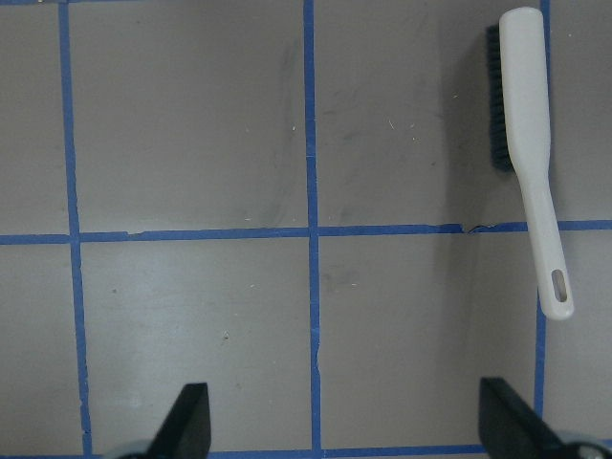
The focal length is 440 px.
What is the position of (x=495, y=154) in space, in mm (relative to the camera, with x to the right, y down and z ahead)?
(191, -78, 449)

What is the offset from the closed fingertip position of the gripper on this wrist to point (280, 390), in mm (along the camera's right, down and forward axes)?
(-40, 111, 308)

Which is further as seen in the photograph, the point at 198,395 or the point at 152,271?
the point at 152,271

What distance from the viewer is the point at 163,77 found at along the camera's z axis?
44.0 cm

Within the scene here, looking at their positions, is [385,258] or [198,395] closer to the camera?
[198,395]

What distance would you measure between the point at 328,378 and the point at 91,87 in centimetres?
38.2

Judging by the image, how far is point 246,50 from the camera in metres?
0.438

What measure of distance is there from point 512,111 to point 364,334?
0.257 m

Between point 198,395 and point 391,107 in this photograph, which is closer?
point 198,395

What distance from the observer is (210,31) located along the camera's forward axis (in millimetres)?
436

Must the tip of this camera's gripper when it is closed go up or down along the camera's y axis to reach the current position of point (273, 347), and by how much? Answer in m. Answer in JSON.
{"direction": "down", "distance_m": 0.064}

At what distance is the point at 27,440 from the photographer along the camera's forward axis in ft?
1.548

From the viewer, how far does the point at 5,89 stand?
0.439 m

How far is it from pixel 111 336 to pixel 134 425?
9.9 cm

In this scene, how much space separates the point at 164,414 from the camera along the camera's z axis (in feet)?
1.543

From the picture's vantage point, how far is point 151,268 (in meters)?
0.456

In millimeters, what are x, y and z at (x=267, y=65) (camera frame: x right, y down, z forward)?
(-40, -164, 440)

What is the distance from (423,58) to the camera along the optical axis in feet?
1.444

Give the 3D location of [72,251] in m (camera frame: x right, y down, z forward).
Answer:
(-0.241, 0.020, 0.454)

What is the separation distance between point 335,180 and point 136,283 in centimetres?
23.0

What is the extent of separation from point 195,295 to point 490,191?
1.051ft

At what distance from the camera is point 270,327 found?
1.518 feet

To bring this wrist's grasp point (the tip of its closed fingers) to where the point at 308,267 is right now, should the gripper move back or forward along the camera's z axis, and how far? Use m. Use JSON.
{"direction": "forward", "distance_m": 0.297}

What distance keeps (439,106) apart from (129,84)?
1.015 ft

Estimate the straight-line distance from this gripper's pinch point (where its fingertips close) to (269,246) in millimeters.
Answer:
302
